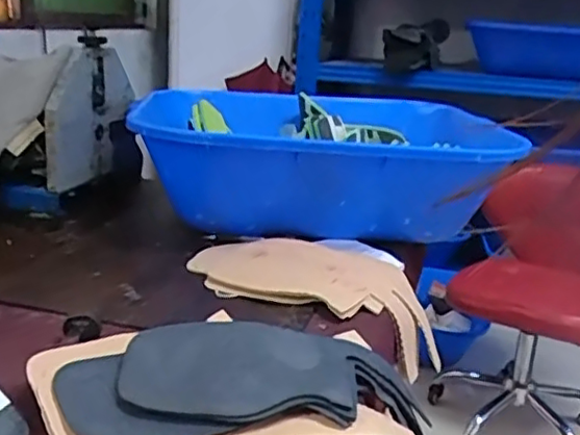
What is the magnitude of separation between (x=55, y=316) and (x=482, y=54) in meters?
1.961

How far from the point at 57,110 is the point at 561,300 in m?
1.183

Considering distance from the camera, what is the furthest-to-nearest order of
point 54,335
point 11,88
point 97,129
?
point 97,129 → point 11,88 → point 54,335

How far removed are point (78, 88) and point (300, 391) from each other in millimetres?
600

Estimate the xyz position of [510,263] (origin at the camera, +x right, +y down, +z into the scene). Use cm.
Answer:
(55.8, 11.7, 169.4)

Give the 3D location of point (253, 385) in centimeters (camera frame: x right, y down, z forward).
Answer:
(-3.0, 14.0, 55.6)

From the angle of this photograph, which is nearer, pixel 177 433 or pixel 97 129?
pixel 177 433

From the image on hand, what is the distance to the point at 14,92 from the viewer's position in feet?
3.013

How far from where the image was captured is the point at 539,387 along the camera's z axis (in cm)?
176.8

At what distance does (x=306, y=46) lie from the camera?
89.15 inches

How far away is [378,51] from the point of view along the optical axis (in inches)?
110.65

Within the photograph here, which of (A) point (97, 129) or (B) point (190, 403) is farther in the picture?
(A) point (97, 129)

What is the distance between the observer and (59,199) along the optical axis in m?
0.963

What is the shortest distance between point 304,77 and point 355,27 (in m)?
0.567

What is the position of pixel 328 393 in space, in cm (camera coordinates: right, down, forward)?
(3.3, 15.1, 57.1)

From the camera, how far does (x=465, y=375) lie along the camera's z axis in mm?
1882

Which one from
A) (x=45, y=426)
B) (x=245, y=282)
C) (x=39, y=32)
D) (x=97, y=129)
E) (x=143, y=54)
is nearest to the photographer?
(x=45, y=426)

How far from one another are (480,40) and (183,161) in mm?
1707

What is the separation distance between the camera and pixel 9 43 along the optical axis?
1921 mm

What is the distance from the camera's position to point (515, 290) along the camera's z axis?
1.608m

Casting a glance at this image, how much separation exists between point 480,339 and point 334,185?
3.977ft

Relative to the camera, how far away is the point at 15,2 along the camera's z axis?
2.150 m

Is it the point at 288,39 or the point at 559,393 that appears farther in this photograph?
the point at 288,39
